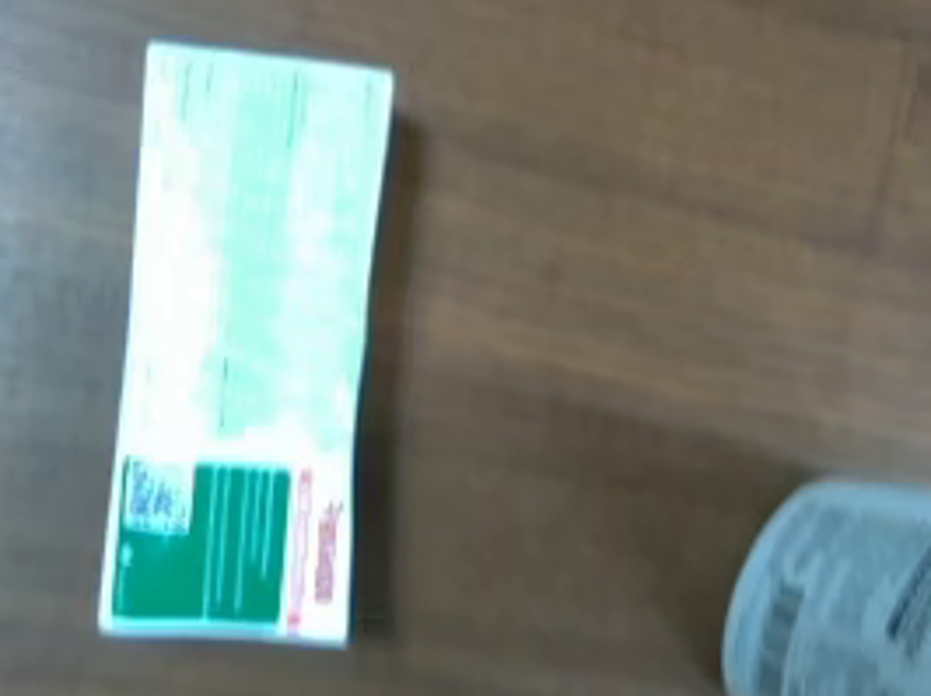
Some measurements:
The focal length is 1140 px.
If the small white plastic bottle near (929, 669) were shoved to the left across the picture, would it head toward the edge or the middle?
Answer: the middle
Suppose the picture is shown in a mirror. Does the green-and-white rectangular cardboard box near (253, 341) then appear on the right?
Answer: yes
